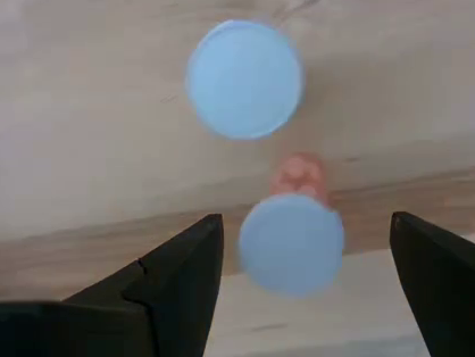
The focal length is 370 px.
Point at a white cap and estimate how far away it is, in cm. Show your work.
Pixel: (244, 82)
Opposite edges: (244, 21), (244, 139)
Span in the image = 139 − 21 = 118 px
Physical span ≈ 2.5 cm
Distance from the camera = focal length × physical span ÷ span in the image = 370 × 2.5 ÷ 118 = 7.8 cm
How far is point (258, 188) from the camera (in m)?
0.154
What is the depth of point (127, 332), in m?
0.052
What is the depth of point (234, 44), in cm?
7.9
